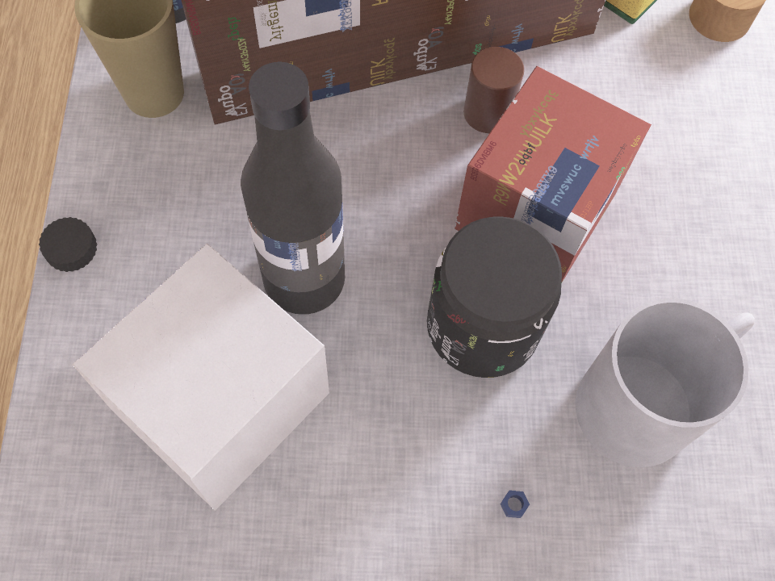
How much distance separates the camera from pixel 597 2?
2.413 ft

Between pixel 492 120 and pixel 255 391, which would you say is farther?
pixel 492 120

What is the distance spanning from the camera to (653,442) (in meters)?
0.570

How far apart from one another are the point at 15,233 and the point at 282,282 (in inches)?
39.68

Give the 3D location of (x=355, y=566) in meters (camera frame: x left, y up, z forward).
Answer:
(0.021, -0.178, 0.596)

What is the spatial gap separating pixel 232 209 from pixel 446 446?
0.787 ft

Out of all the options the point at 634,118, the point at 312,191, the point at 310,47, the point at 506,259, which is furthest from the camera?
the point at 310,47

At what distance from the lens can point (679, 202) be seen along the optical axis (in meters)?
0.711

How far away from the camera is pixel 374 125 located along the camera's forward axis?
2.399ft

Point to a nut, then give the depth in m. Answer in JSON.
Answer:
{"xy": [521, 498], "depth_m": 0.609}

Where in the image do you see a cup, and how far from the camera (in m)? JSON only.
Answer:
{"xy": [138, 57], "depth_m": 0.649}

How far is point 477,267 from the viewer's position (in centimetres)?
57.5

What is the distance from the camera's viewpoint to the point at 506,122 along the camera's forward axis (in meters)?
0.625

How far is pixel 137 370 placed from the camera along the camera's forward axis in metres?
0.544

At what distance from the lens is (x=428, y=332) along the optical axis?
25.76 inches

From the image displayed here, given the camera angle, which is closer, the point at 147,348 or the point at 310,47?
the point at 147,348

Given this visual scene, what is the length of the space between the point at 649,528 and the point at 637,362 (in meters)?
0.114

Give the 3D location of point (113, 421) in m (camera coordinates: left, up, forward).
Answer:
(0.187, -0.089, 0.629)

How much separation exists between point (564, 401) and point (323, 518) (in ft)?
0.605
